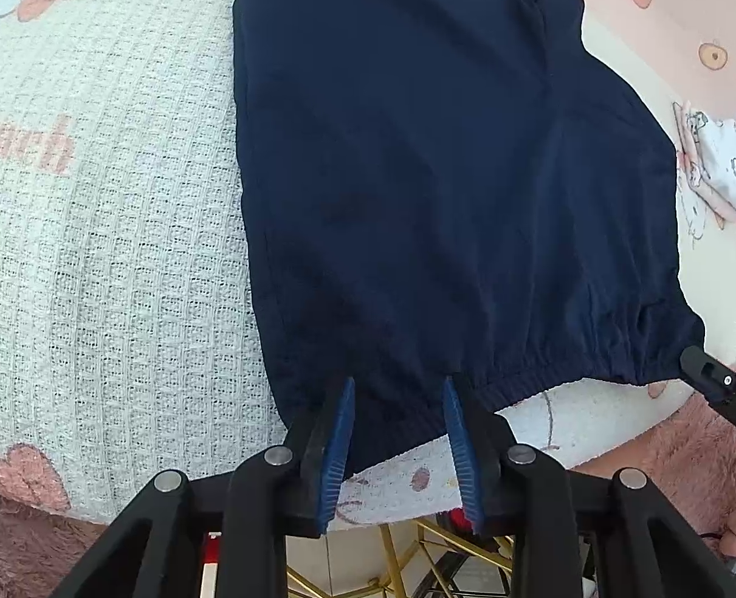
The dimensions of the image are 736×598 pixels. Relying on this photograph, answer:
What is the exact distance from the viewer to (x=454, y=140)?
169 millimetres

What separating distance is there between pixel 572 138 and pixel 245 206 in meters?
0.211

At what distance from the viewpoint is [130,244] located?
0.114 metres

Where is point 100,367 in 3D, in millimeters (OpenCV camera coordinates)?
(-96, 25, 107)

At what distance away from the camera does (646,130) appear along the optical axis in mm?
252

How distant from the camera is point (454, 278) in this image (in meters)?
0.161

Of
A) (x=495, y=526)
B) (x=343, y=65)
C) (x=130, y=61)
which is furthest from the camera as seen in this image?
(x=343, y=65)

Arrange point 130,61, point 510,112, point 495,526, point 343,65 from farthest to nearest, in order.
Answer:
point 510,112 → point 343,65 → point 130,61 → point 495,526

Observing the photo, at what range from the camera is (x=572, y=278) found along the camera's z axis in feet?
0.618

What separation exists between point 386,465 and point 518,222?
13.4 centimetres

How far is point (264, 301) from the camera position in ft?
0.440

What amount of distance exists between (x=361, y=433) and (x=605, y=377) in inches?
6.51

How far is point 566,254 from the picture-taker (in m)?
0.190

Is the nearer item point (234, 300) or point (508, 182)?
point (234, 300)

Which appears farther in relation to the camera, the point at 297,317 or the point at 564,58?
the point at 564,58

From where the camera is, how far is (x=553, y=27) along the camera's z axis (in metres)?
0.203

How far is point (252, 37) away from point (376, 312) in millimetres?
135

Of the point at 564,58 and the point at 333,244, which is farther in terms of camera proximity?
the point at 564,58

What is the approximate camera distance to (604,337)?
0.200m

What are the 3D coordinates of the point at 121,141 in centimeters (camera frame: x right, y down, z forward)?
(-9.6, -5.9, 11.2)

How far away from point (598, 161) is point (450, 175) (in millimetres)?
141

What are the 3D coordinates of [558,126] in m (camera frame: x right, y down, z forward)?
(0.121, -0.111, 0.200)

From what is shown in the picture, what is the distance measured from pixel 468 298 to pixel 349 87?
11.0 centimetres
